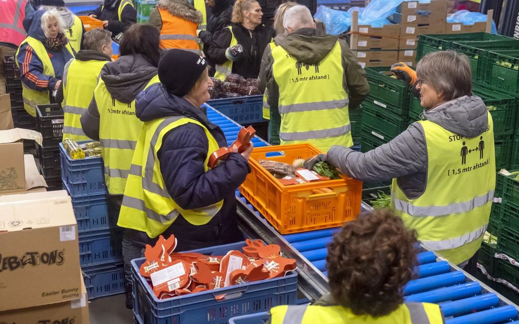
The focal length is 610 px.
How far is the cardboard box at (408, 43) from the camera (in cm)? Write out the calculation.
Opposite edges: (399, 42), (416, 42)
Real size ≈ 26.1 cm
Size in pixels = 416 - 399 = 17 px
Distance from the camera = focal length * real size / size in pixels = 610 * 26.1 / 17 = 936.5 cm
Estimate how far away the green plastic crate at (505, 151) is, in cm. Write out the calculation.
Opposite edges: (504, 140), (506, 169)
Real size ≈ 25.7 cm
Size in pixels = sqrt((506 - 504)^2 + (169 - 140)^2) = 29 px
Distance from the camera = focal length * real size / size in pixels = 610 * 25.7 / 29 = 540.6 cm
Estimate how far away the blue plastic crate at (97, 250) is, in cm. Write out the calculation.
Opposite edges: (79, 247), (121, 247)
Real size ≈ 30.8 cm
Size in pixels = 121 - 79 = 42 px
Distance from the camera = focal length * real size / size in pixels = 610 * 30.8 / 42 = 447.3 cm
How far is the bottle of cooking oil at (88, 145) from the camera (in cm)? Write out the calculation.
Opposite edges: (80, 146), (100, 143)
Real size ≈ 14.3 cm
Size in pixels = sqrt((100 - 80)^2 + (146 - 143)^2) = 20 px
Distance from the camera = focal length * real size / size in pixels = 610 * 14.3 / 20 = 436.1 cm
